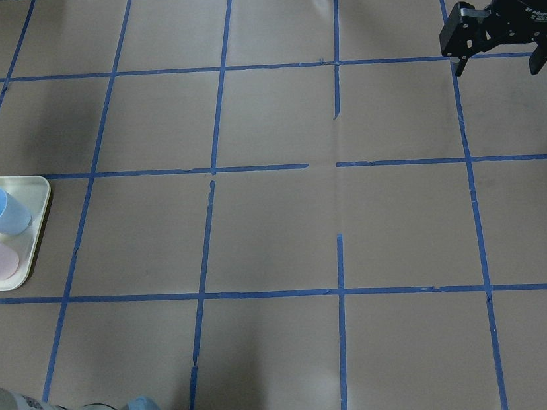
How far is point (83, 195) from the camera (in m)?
0.882
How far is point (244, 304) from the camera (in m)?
0.783
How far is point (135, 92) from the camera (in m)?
0.983
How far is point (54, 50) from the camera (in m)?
1.043
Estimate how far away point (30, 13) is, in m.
1.092
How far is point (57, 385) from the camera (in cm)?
74.7
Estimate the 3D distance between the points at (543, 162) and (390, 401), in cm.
50.5
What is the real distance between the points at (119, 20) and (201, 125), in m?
0.359
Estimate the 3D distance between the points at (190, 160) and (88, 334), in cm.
34.8
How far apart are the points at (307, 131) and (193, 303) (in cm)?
38.1
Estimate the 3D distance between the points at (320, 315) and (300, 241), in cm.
13.4
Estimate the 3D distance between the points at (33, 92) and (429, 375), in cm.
97.2
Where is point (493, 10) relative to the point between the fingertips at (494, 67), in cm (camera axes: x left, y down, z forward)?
3.9, -3.2, -10.7
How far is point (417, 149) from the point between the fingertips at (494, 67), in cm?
34.0
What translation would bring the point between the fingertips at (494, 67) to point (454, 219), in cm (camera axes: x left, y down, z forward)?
-2.5, 21.2, 27.1
